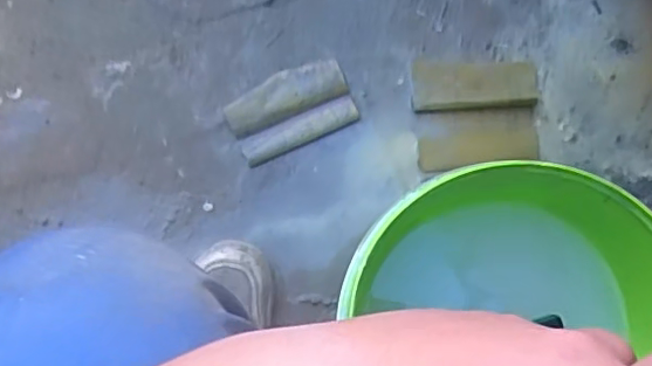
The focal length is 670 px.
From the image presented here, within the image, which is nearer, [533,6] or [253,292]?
[253,292]

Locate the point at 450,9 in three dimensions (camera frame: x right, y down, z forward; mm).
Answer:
(142, -196, 773)

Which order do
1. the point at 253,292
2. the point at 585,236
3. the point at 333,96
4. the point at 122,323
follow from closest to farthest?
the point at 122,323, the point at 585,236, the point at 253,292, the point at 333,96

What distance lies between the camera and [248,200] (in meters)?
0.74

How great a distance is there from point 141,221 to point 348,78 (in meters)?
0.28

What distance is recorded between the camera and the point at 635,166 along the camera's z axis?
2.487 feet

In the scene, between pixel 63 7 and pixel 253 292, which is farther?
pixel 63 7

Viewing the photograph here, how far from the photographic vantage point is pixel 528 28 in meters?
0.77

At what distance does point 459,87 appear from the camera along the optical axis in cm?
76.0

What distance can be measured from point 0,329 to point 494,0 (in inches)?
26.61

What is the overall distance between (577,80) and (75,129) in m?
0.56

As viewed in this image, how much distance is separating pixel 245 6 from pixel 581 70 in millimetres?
388

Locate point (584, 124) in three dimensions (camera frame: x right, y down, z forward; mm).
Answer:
(296, -66, 761)

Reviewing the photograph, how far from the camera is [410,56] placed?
76.4 cm

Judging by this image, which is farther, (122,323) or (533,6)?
(533,6)

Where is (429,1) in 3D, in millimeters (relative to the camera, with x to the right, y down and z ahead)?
(118, -205, 773)

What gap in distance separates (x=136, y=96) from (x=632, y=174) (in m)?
0.56

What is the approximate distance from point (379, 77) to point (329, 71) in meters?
0.06

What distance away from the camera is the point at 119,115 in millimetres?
746

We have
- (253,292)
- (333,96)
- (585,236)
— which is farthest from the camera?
(333,96)

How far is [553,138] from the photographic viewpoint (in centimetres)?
75.8

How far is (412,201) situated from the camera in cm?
49.8

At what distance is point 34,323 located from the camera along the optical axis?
230mm
